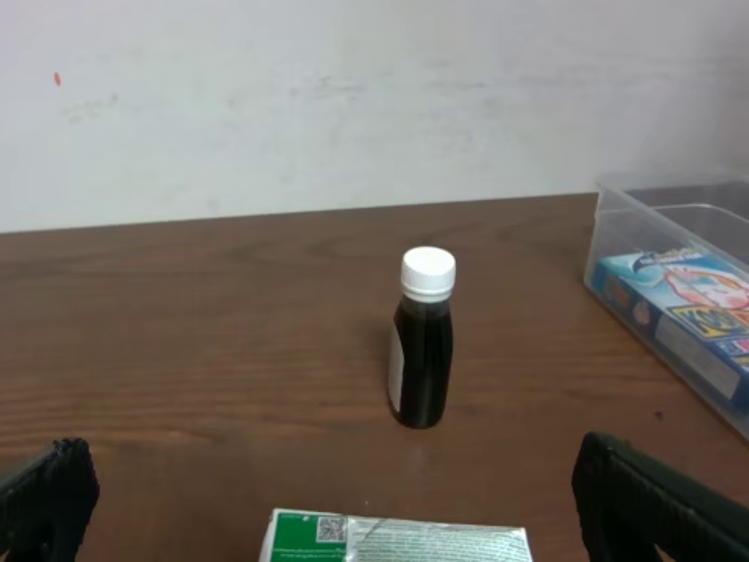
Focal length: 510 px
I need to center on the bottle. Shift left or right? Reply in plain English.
To line up with the bottle, the gripper must shift right.
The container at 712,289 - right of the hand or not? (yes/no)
yes
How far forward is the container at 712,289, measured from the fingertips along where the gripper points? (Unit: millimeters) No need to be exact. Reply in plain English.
The forward distance from the fingertips along the gripper's pointing direction to the container at 712,289 is 217 mm.
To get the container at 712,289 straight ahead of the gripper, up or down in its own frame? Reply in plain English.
For pointing at the container at 712,289, the required vertical shift in the gripper's own frame is down.
